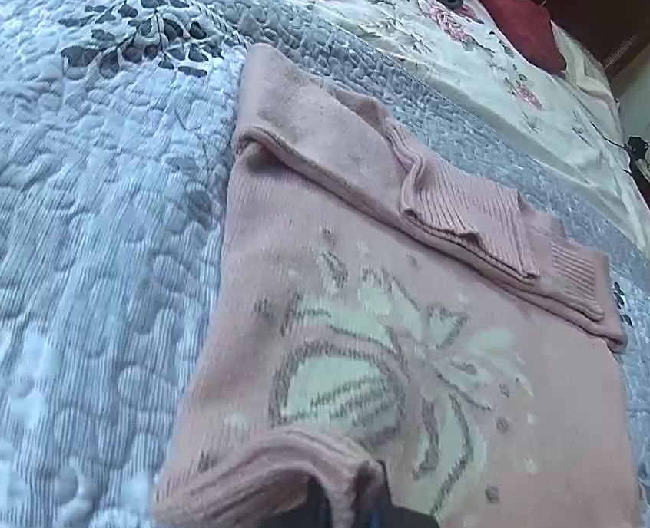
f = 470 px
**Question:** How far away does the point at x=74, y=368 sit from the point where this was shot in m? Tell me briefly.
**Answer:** 0.183 metres from the camera.

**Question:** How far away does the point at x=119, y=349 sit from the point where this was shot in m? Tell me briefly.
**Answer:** 0.200 metres from the camera.

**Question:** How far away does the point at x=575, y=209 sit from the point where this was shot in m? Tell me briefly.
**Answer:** 0.673 metres from the camera.

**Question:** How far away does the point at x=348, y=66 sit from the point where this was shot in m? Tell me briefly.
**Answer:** 0.551 metres from the camera.

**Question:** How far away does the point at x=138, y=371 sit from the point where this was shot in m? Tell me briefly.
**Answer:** 0.202 metres from the camera.

